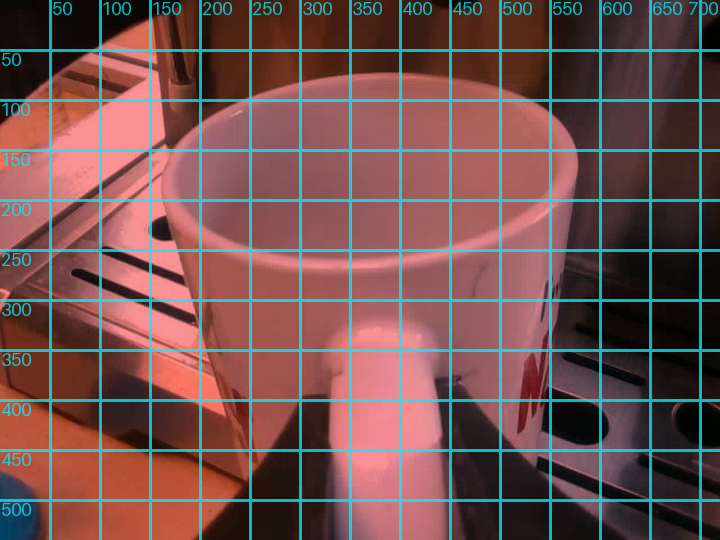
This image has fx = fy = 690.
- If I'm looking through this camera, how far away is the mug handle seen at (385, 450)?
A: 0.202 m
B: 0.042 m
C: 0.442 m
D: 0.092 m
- D
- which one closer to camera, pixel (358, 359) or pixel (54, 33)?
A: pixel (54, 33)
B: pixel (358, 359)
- B
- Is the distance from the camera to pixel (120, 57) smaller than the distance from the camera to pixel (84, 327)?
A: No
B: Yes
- A
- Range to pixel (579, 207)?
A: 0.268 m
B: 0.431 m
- A
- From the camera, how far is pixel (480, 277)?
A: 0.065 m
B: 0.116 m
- B
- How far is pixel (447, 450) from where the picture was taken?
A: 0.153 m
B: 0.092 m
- B
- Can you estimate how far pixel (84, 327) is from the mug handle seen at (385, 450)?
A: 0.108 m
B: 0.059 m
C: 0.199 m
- C
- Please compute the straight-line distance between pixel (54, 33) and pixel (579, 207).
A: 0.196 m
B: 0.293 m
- A
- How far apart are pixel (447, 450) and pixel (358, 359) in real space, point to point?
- 0.022 m
